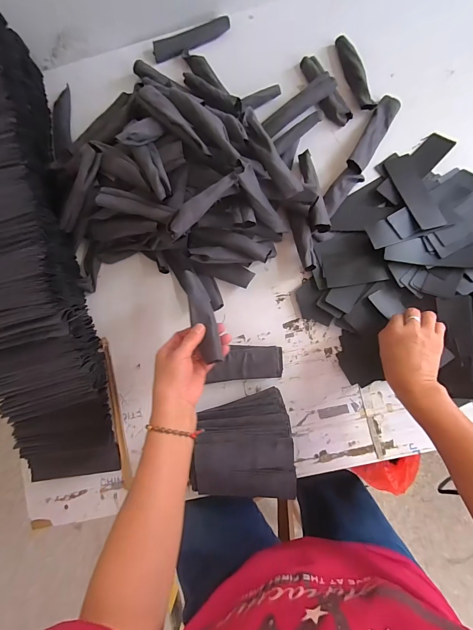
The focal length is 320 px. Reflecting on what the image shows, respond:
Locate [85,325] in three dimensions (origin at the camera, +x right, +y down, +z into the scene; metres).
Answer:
(-0.266, 0.018, 0.565)

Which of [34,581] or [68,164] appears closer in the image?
[68,164]

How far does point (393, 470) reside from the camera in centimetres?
102.6

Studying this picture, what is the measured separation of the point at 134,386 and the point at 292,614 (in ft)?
1.347

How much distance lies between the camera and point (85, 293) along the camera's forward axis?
602 mm

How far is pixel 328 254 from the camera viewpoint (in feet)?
1.804

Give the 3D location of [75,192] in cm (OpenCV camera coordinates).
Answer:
(-25.5, -19.4, 50.9)

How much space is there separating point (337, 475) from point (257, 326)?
477 millimetres

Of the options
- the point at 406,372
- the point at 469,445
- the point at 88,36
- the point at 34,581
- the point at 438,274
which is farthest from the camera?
the point at 34,581

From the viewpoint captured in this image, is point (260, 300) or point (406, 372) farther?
point (260, 300)

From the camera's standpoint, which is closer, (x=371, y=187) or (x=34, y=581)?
(x=371, y=187)

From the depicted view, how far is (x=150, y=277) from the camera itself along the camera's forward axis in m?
0.596

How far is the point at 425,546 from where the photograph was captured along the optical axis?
1.226 m

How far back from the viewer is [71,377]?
0.512 m

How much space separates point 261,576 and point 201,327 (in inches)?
11.69

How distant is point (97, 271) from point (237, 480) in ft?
1.434

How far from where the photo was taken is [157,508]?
1.150 feet

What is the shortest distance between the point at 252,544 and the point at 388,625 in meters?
0.312

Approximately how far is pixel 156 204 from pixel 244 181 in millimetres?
136

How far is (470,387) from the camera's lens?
0.491 m

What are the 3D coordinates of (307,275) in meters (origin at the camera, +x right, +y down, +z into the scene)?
(0.126, -0.070, 0.569)

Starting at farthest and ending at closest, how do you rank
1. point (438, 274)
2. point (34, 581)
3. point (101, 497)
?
1. point (34, 581)
2. point (101, 497)
3. point (438, 274)

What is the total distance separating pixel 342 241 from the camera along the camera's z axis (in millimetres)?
544
